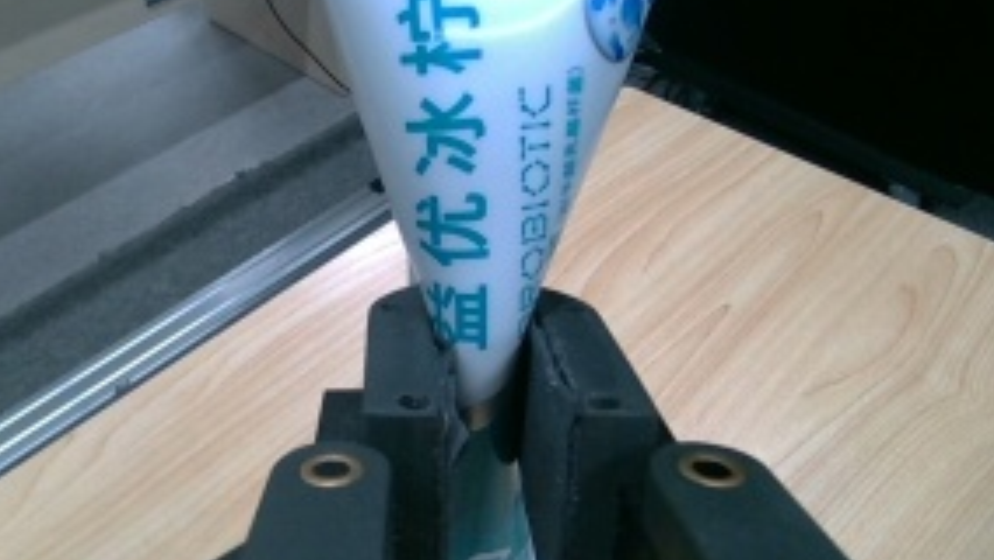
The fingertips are 21.5 cm off the table.
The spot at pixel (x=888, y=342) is 0.0 cm above the table.
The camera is 30.4 cm above the table.
